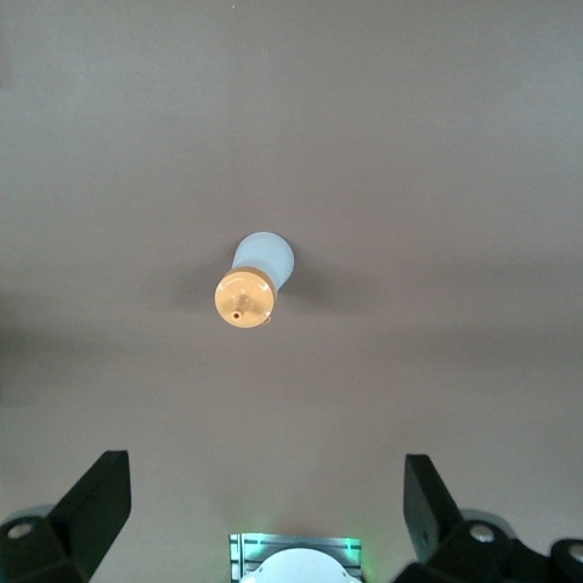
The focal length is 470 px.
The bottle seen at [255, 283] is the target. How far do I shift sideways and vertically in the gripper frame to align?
left: 1.1 in / up: 1.6 in
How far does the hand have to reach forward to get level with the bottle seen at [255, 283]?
10.0 in
